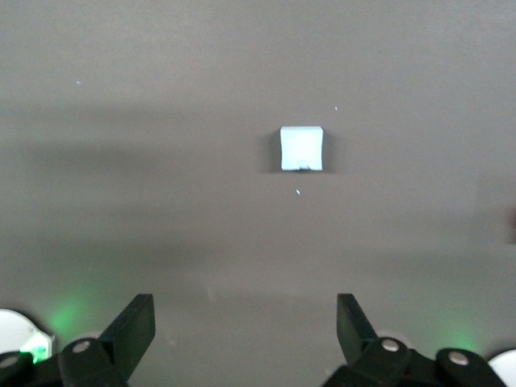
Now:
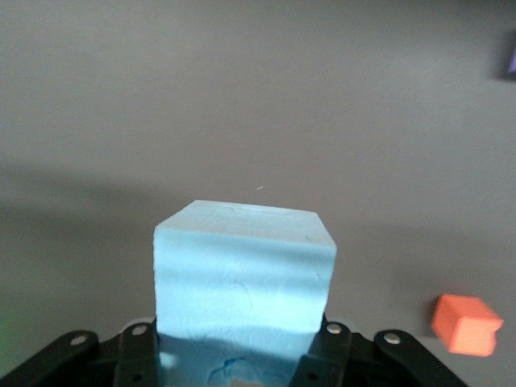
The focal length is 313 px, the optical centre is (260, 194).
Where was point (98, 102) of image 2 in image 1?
[172, 43]
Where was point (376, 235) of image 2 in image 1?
[460, 140]
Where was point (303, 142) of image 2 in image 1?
[378, 52]
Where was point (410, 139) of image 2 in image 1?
[492, 30]
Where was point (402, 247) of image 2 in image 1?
[489, 150]
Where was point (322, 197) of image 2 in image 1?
[401, 107]
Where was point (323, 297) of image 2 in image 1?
moved
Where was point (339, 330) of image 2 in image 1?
on the gripper
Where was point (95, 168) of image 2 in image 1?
[174, 110]
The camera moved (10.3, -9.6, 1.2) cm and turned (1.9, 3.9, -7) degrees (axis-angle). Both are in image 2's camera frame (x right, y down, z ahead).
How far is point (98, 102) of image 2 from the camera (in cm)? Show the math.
Match in image 1: (172, 43)
Lens distortion: small
With the camera's turn undone = (172, 43) rotated by (-1.9, -3.9, 7) degrees = (169, 42)
Parallax in x = 169 − 98 = 71 px
Pixels from centre = 169 − 260 = -91 px
Depth = (focal length × move right − pixels from centre × move ahead) ÷ parallax = (313 × 10.3 − (-91) × 1.2) ÷ 71 = (3223.9 − (-109.2)) ÷ 71 = 3333.1 ÷ 71 = 46.9 cm
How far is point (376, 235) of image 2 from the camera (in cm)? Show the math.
Match in image 1: (460, 140)
Lens distortion: small
With the camera's turn undone = (460, 140) rotated by (-1.9, -3.9, 7) degrees = (435, 175)
Parallax in y = 175 − 235 = -60 px
Pixels from centre = 175 − 194 = -19 px
Depth = (focal length × move down − pixels from centre × move ahead) ÷ parallax = (313 × (-9.6) − (-19) × 1.2) ÷ (-60) = (-3004.8 − (-22.8)) ÷ (-60) = -2982 ÷ (-60) = 49.7 cm
